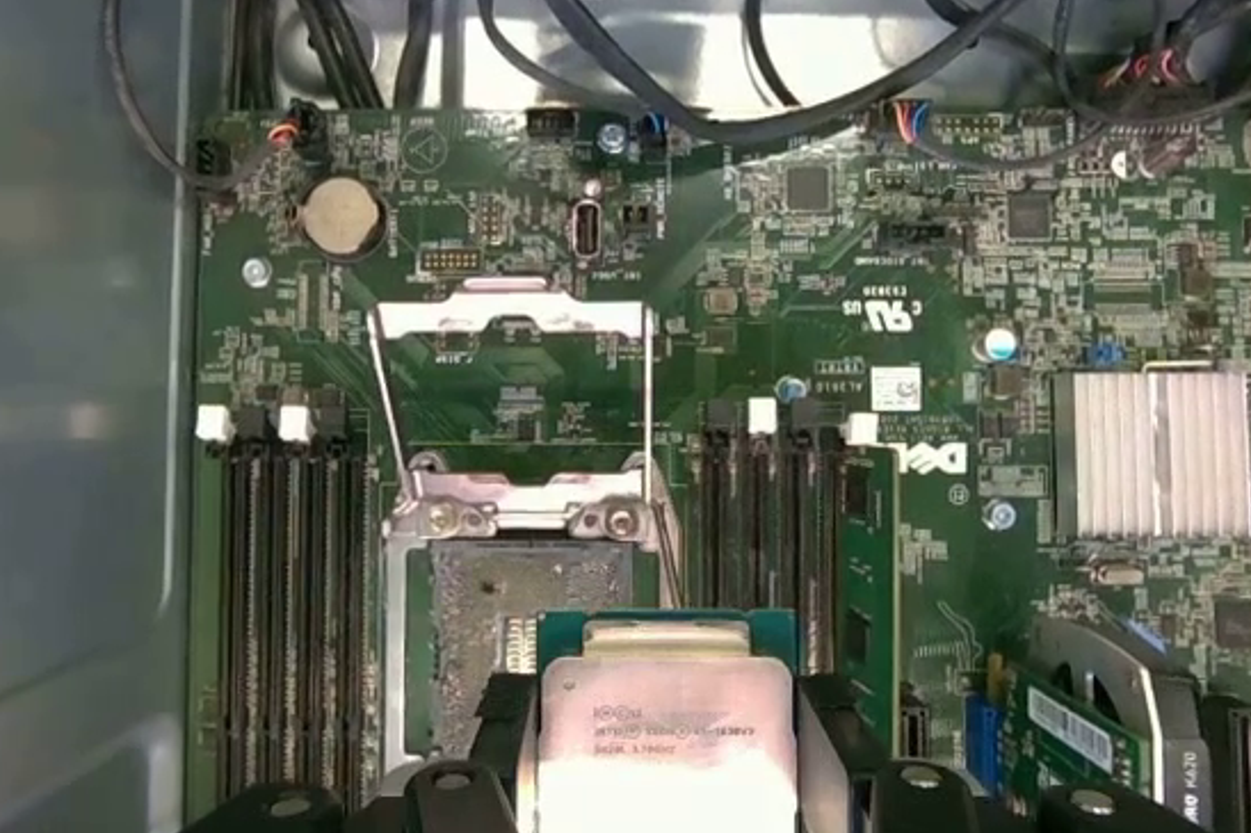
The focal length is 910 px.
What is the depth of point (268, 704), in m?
0.232
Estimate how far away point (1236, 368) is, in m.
0.234
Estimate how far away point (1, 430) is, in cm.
16.9
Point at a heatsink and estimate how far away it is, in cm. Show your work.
Pixel: (1151, 457)
Edges: (1156, 366), (1156, 537)
Size in the image = 537 - 366 = 171 px
Actual size ~ 4.3 cm
Distance = focal length * actual size / size in the image = 910 * 4.3 / 171 = 22.9 cm
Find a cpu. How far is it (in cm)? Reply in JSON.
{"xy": [656, 770], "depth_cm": 14.9}
